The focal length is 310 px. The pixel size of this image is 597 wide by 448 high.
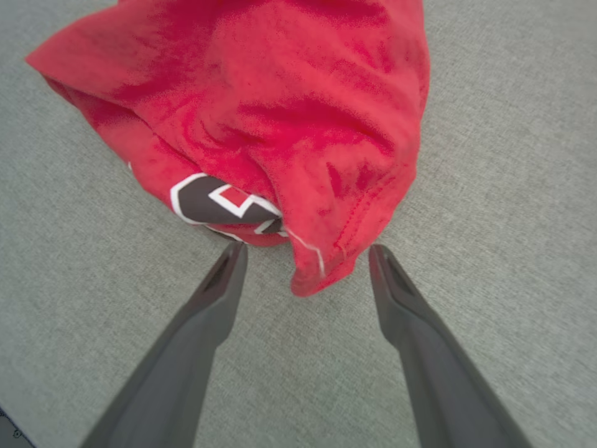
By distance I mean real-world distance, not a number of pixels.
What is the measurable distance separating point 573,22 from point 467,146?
0.482 ft

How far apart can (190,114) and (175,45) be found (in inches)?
1.00

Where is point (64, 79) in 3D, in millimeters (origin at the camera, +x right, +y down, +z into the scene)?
(-99, -61, 125)

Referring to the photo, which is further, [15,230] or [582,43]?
[582,43]

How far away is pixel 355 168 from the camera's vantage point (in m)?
0.109

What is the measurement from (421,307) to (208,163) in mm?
89

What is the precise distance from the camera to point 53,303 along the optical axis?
5.96 inches

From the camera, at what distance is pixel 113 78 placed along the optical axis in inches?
4.79

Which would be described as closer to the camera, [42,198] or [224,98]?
[224,98]

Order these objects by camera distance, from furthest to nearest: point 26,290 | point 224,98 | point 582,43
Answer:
point 582,43, point 26,290, point 224,98

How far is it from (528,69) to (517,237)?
0.112 meters

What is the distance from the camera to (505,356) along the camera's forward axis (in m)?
0.133

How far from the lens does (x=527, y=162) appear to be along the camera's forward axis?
160 millimetres

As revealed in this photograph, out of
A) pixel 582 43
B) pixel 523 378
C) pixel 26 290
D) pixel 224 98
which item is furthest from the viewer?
pixel 582 43

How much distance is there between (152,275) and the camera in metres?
0.150

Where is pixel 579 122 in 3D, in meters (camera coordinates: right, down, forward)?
(0.161, -0.058, 0.170)

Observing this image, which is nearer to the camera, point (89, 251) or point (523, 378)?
point (523, 378)

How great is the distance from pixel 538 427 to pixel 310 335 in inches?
4.06

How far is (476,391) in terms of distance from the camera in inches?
2.32

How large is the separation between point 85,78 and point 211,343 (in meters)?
0.122

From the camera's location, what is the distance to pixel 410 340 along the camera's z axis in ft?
0.243

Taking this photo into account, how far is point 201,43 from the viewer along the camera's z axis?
112 millimetres

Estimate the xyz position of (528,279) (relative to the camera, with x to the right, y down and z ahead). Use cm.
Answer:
(10.8, 2.6, 14.2)
